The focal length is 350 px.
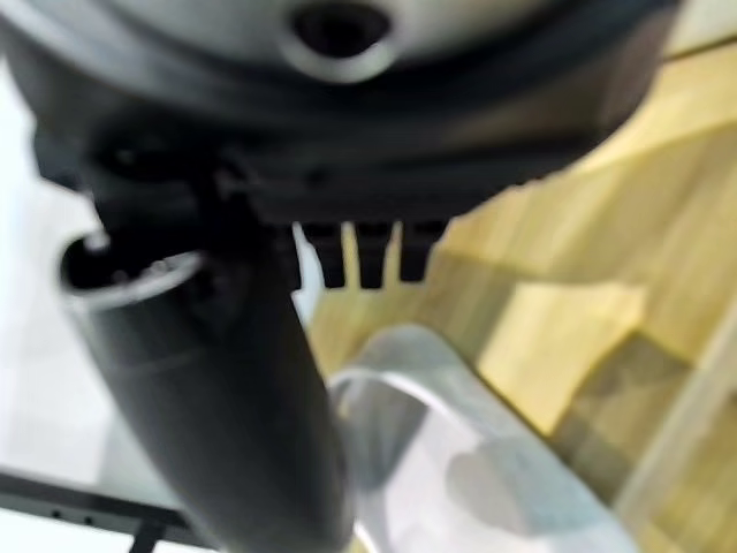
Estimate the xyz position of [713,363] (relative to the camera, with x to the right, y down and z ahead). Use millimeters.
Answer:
(114, 26, 115)

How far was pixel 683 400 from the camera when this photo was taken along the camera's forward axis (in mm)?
119

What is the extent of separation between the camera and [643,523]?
0.418ft

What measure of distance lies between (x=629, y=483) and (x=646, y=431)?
0.065 ft

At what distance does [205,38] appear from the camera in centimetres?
3.9

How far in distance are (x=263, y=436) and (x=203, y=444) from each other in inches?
0.44

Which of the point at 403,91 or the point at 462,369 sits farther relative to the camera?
the point at 462,369

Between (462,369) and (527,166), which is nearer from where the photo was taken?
(527,166)

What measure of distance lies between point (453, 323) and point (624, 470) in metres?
0.12

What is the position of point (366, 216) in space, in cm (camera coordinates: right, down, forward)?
(0.0, -1.4, 7.0)

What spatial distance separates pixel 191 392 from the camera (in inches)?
2.45

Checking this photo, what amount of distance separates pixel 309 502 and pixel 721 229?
0.523 ft

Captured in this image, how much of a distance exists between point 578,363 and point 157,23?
0.17 meters

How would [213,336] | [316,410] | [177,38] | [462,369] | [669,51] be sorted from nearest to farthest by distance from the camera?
[177,38] < [213,336] < [316,410] < [669,51] < [462,369]

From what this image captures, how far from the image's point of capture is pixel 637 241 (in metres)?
0.15

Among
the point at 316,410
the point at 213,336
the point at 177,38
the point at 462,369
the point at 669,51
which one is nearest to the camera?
the point at 177,38

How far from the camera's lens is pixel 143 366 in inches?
2.31

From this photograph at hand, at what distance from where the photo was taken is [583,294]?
0.529 feet

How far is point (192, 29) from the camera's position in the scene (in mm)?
38

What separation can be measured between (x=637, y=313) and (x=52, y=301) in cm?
49.3

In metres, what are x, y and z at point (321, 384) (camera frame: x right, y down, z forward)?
(-0.012, 0.025, 0.091)

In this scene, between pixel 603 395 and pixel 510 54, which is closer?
pixel 510 54

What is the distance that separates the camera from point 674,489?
0.12 m
